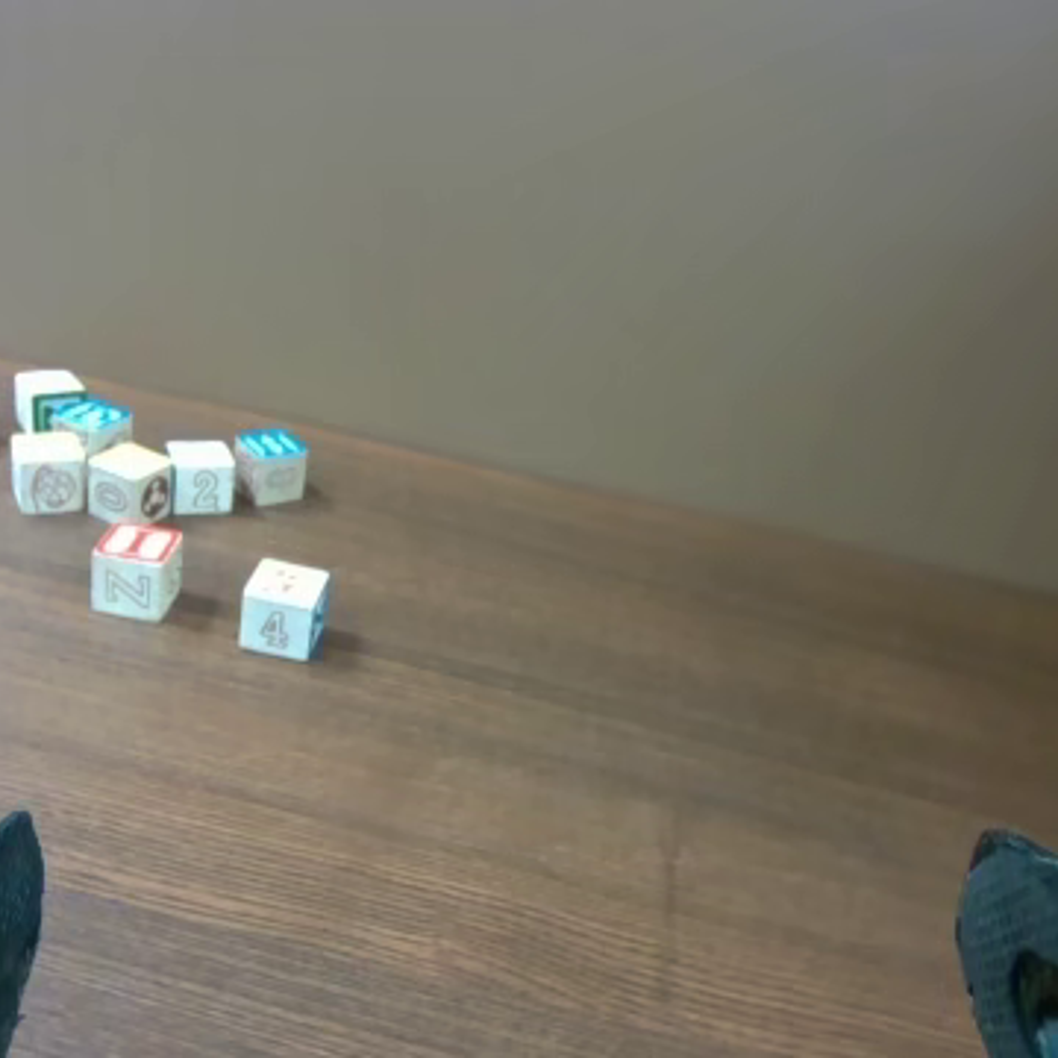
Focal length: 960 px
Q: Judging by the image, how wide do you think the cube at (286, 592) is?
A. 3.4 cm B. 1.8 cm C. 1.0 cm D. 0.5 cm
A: A. 3.4 cm
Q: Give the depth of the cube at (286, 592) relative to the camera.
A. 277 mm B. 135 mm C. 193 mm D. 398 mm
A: D. 398 mm
